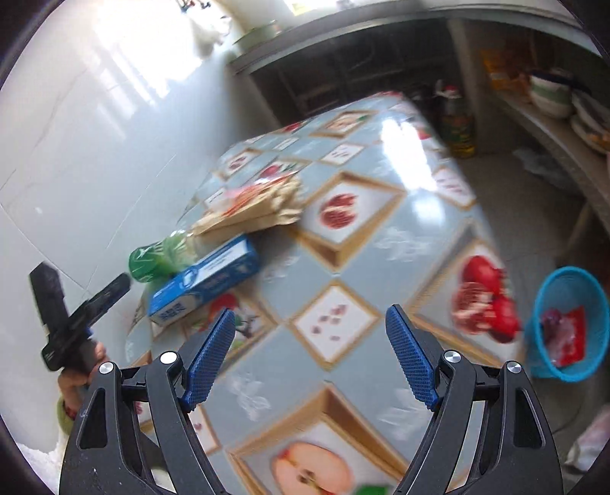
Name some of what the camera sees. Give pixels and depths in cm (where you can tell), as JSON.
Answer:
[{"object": "round blue mesh basket", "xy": [549, 293]}, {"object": "crumpled red wrapper", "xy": [568, 338]}, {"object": "box", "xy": [206, 281], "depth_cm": 26.6}]

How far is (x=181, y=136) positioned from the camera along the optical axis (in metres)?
0.606

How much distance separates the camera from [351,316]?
0.191 metres

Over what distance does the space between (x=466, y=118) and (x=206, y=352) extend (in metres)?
1.114

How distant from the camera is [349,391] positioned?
15.1cm

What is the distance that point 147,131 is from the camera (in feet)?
1.546

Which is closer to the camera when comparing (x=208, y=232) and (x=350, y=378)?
(x=350, y=378)

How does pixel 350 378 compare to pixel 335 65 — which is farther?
pixel 335 65

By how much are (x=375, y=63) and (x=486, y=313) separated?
4.469 feet

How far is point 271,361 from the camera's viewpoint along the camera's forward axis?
194 mm

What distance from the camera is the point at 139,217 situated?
1.485ft

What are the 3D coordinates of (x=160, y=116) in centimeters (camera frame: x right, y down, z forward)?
(-45.7, -39.3, 51.1)

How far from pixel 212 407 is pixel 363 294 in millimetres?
196

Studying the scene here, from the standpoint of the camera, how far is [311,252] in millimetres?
255

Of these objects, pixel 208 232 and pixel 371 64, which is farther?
pixel 371 64

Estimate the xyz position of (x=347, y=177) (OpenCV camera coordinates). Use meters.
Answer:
(0.051, -0.096, 0.311)

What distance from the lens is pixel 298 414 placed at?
15.3 centimetres

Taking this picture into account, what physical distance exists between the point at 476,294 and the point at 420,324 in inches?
2.13
